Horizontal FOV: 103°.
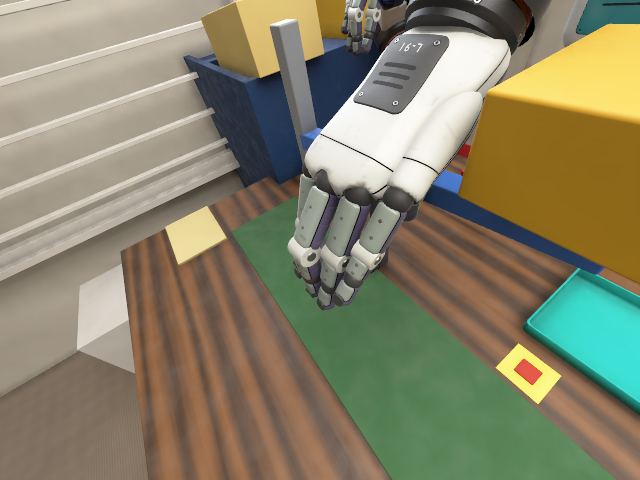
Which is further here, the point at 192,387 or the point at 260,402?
the point at 192,387

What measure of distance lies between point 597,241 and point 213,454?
0.480m

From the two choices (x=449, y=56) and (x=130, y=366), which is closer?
(x=449, y=56)

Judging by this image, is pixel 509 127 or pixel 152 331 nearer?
pixel 509 127

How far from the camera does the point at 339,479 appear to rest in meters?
0.324

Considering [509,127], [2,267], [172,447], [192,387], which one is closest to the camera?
[509,127]

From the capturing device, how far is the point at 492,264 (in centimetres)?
48.9

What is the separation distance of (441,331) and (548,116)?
1.309 feet

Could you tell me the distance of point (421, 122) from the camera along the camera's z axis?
0.121m

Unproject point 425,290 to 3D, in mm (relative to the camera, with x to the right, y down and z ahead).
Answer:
(197, 94, 477)

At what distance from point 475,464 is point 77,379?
1.782 m

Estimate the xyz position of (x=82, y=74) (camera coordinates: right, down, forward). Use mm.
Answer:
(-800, -558, 861)

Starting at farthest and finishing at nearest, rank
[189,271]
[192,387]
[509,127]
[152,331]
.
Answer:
[189,271]
[152,331]
[192,387]
[509,127]

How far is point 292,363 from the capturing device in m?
0.429

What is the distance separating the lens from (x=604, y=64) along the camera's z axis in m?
0.091

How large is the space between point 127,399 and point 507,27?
1675mm

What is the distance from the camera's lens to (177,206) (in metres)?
1.278

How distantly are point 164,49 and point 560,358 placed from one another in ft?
4.565

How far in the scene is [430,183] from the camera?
12.0cm

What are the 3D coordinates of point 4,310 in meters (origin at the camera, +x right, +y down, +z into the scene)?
(-1.365, 0.305, 1.105)

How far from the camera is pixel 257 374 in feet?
1.400

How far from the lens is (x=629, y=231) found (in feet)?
0.265

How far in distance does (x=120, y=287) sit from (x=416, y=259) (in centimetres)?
115.7
